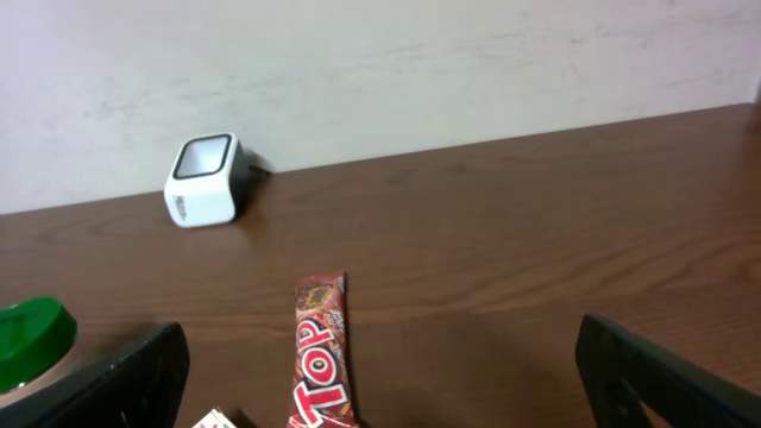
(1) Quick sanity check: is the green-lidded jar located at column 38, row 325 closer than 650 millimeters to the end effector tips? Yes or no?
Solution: yes
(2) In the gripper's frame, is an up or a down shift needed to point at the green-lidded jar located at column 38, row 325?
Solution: down
